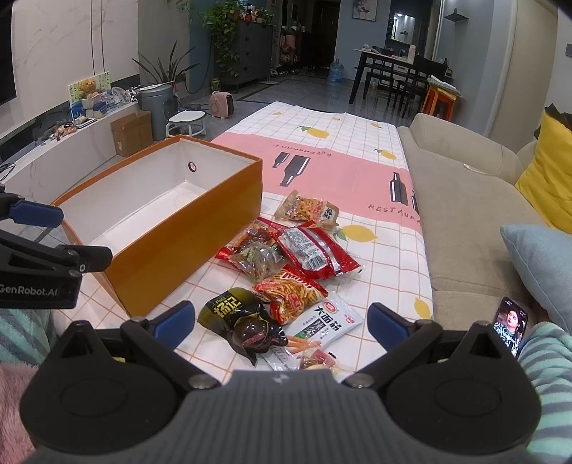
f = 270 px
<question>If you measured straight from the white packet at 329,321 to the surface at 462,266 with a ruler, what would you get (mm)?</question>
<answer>The white packet at 329,321 and the surface at 462,266 sit about 315 mm from each other.</answer>
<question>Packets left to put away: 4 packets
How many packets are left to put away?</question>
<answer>There are 4 packets left to put away.</answer>
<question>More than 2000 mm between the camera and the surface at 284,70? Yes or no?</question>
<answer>yes</answer>
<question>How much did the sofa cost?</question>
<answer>I can't tell the sofa's price from a photo.</answer>
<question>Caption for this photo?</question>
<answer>Packets and an open box on a table</answer>
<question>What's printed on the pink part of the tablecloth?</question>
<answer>It has dark bottle shapes printed on it.</answer>
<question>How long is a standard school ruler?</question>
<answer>About 30 centimetres</answer>
